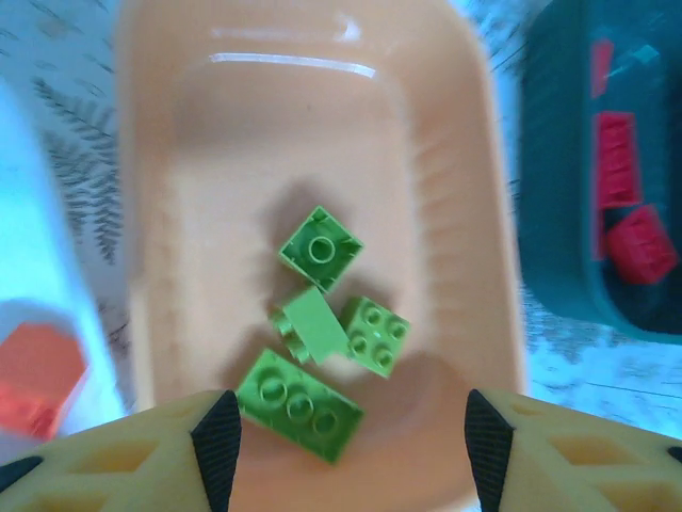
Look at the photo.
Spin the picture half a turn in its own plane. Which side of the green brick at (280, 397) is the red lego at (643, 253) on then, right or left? left
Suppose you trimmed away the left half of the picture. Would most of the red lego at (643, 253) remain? yes
